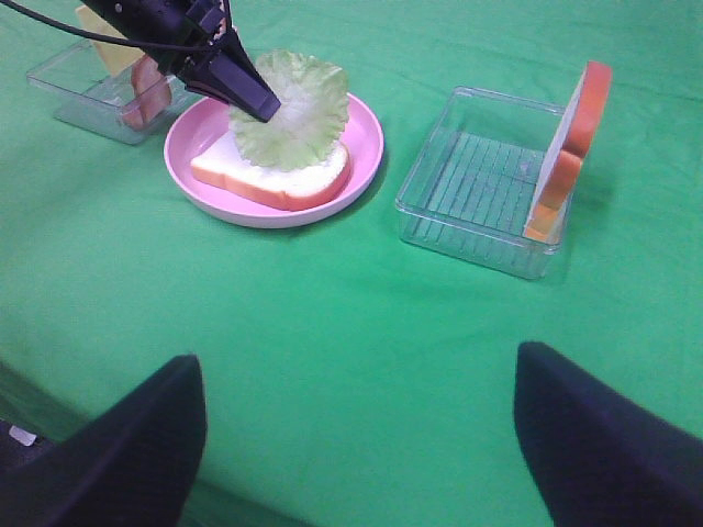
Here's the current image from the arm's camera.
- Range to the spot at pixel (186, 74)?
[a] 25.6 in
[b] 11.7 in
[c] 17.3 in
- c
- How do the spot at pixel (487, 32) and the spot at pixel (125, 201) compare, which is closer to the camera?
[a] the spot at pixel (125, 201)
[b] the spot at pixel (487, 32)
- a
- Estimate how far the spot at pixel (186, 74) lies from the spot at pixel (606, 296) in the physical scene.
[a] 29.5 in
[b] 14.9 in
- b
- Of the spot at pixel (130, 92) and the spot at pixel (606, 296), which has the smaller depth?
[a] the spot at pixel (130, 92)
[b] the spot at pixel (606, 296)
- b
- Based on this photo, what's the distance between the spot at pixel (147, 301) and the spot at pixel (487, 32)?
[a] 21.4 in
[b] 12.2 in
[c] 6.9 in
[d] 3.9 in
- a
- Compute the depth of the spot at pixel (278, 273) in camera coordinates.
[a] 32.3 in
[b] 17.8 in
- b
- Find the distance between the spot at pixel (147, 301) and the camera.
[a] 17.1 in
[b] 8.8 in
- a
